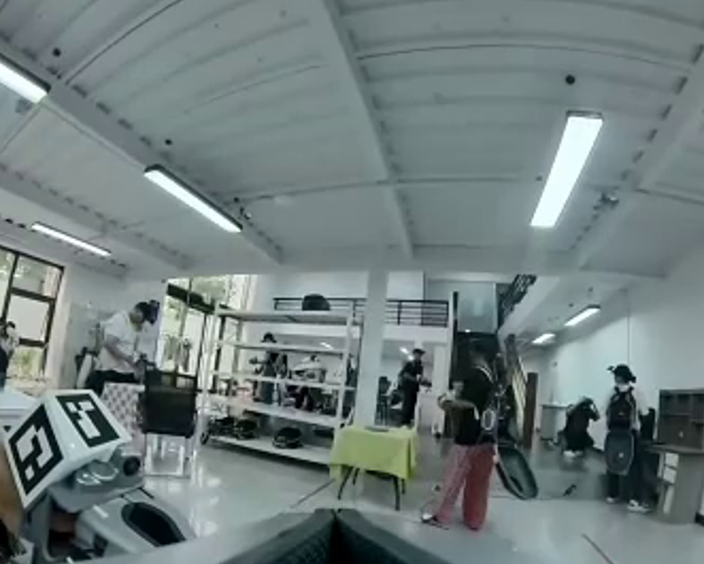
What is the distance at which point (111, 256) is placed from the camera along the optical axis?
4601 millimetres

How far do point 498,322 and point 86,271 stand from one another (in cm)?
712.2

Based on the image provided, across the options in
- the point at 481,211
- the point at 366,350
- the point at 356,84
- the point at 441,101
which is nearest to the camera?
the point at 356,84

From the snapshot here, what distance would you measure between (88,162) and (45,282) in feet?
10.606

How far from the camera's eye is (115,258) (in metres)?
4.665

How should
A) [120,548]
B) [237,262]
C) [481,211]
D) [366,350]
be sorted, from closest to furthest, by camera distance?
[120,548], [481,211], [366,350], [237,262]

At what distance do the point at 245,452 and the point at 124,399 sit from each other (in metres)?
1.772

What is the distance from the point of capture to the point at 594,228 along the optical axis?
117.07 inches

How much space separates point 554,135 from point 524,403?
4.303 meters

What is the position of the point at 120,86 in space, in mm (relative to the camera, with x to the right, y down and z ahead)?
(-1643, -1522, 1949)

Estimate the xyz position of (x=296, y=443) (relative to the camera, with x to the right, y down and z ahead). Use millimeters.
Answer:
(-684, 1989, 3602)

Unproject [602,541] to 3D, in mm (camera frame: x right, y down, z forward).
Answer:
(2099, 1952, 1688)

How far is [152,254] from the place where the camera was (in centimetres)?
448.3

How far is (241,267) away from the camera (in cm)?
475.9

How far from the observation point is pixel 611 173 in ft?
7.516

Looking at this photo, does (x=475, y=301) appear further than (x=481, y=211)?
Yes

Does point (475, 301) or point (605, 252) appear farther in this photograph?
point (475, 301)

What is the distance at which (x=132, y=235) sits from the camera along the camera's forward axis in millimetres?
4259

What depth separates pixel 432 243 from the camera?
4071 millimetres

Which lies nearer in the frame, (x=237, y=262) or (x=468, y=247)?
(x=468, y=247)

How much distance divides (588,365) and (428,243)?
3.694 m

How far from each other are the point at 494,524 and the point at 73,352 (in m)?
6.406

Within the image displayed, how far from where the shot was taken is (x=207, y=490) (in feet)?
7.599
